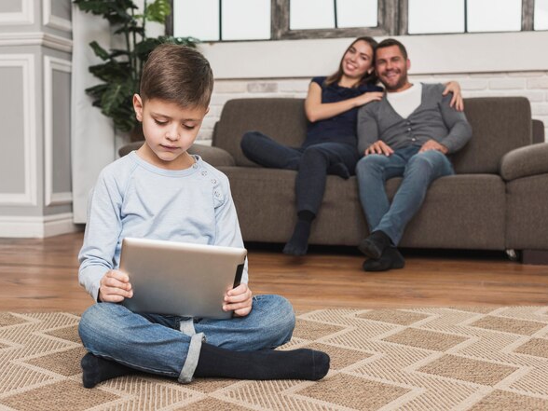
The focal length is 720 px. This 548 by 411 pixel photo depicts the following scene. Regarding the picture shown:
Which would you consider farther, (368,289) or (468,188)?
(468,188)

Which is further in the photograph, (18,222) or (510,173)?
(18,222)

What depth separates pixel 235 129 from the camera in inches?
143

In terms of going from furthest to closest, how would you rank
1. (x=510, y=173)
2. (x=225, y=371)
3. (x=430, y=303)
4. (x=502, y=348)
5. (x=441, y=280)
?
(x=510, y=173) → (x=441, y=280) → (x=430, y=303) → (x=502, y=348) → (x=225, y=371)

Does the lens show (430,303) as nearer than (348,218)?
Yes

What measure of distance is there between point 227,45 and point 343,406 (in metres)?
3.02

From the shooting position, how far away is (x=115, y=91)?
371 centimetres

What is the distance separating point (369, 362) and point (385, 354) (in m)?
0.07

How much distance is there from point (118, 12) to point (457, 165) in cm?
185

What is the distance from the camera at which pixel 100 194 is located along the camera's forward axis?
1.30 metres

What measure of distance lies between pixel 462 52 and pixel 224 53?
125 centimetres

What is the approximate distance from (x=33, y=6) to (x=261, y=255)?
1739mm

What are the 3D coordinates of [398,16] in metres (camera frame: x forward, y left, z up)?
(3.78, -0.65, 0.99)

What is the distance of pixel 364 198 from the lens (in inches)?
113

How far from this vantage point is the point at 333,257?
3007mm

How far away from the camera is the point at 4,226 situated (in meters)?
3.66

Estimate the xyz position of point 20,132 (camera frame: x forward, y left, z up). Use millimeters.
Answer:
(3647, 1286, 369)

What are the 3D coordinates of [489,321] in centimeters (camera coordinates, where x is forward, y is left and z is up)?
(176, -53, -28)

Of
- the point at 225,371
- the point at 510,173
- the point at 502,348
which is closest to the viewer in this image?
the point at 225,371

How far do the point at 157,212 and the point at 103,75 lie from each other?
2.68 m

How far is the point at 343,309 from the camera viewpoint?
6.21 ft

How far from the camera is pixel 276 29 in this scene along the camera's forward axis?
3938mm

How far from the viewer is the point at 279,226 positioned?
10.1ft
